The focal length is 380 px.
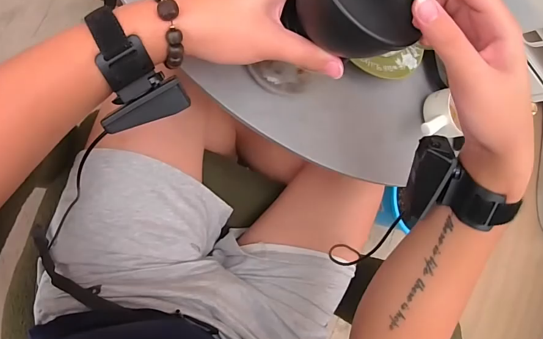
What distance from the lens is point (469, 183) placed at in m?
0.270

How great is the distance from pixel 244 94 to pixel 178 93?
106 mm

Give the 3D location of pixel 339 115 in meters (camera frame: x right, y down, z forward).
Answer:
(0.075, -0.060, 0.408)

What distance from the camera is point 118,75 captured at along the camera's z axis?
0.238 metres

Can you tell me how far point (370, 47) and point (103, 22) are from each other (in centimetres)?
19.2

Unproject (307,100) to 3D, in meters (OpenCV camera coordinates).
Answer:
(0.039, -0.074, 0.396)

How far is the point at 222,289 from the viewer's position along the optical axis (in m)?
0.500

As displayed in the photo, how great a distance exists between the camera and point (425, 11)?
20.1 cm

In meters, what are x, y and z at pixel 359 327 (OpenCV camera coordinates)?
(0.100, 0.166, 0.372)

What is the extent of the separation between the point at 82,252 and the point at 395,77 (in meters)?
0.447

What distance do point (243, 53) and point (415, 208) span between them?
0.189 meters

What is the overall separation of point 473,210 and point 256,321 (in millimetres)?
356

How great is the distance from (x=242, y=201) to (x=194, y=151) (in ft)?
0.489

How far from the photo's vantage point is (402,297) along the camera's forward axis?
1.058ft

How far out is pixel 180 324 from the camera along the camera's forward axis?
437 millimetres

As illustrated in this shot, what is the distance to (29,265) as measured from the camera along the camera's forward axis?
0.489 meters

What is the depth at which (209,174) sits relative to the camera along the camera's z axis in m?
0.664

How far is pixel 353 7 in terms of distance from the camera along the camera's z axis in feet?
0.724
